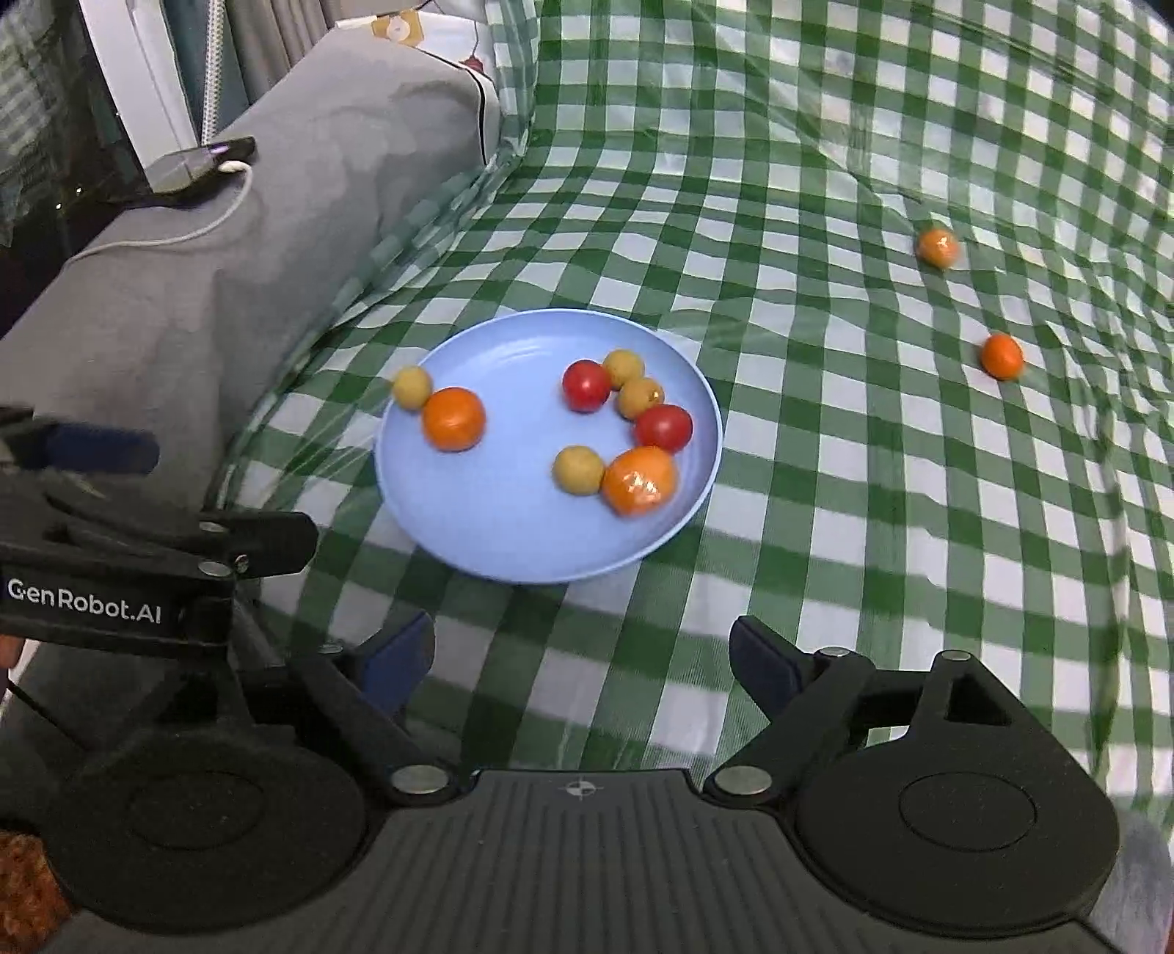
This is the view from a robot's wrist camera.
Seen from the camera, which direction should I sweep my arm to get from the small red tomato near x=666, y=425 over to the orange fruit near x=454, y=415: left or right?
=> left
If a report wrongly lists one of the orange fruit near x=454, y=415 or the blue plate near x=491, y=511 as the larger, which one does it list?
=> the orange fruit
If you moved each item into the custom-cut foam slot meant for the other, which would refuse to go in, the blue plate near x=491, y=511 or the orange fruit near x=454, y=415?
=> the blue plate
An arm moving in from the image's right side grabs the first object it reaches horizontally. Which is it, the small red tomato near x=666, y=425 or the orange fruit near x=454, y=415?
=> the small red tomato
